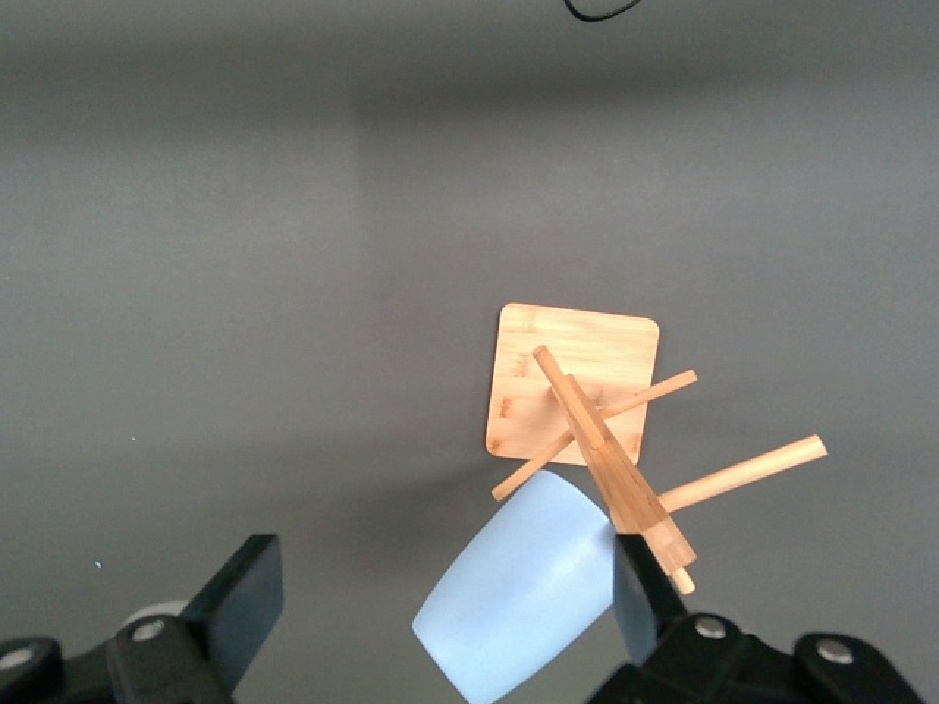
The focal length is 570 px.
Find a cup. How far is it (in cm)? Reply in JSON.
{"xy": [523, 607], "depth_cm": 27.0}
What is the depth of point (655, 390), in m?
0.44
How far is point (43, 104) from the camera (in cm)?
56.3
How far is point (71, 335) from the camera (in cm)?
59.8
